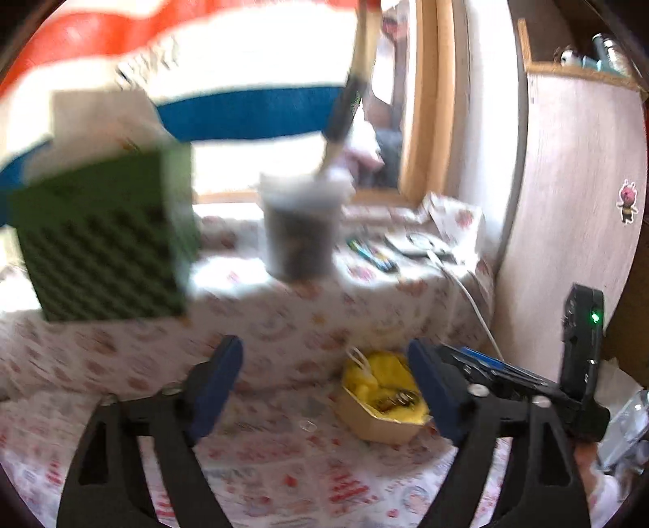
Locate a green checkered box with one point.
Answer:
(106,248)

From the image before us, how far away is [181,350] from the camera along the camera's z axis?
215mm

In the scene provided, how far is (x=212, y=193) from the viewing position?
11.95 inches

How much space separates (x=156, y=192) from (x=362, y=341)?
264 millimetres

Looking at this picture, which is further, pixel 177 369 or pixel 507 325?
pixel 507 325

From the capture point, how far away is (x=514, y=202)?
279 mm

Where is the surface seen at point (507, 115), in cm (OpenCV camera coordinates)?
(28.5, -24.0, 24.8)

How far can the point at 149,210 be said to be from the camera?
0.131 meters

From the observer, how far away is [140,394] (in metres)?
0.222

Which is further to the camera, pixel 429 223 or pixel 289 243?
pixel 429 223

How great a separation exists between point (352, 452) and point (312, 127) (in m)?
0.329

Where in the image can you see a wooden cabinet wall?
(576, 203)

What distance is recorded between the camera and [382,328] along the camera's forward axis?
0.928 ft

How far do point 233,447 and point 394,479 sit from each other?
0.169 metres

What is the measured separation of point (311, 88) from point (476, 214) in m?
0.285

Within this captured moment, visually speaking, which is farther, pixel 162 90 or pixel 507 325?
pixel 507 325

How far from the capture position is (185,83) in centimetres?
16.3

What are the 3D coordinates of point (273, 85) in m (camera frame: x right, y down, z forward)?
(-0.043, -0.164, 0.172)

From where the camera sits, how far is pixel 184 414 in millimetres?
62
